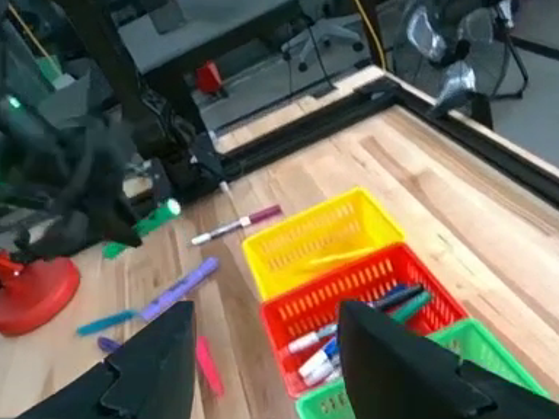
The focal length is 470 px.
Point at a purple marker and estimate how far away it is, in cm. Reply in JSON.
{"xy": [178, 290], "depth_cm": 60.1}
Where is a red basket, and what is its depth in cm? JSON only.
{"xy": [300, 310], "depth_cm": 46.3}
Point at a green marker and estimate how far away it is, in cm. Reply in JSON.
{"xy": [141, 229], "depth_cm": 55.4}
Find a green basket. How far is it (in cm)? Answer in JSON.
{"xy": [323, 406], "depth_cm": 36.2}
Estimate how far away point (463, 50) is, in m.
2.03
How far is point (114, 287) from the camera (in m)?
0.68
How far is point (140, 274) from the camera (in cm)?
68.5
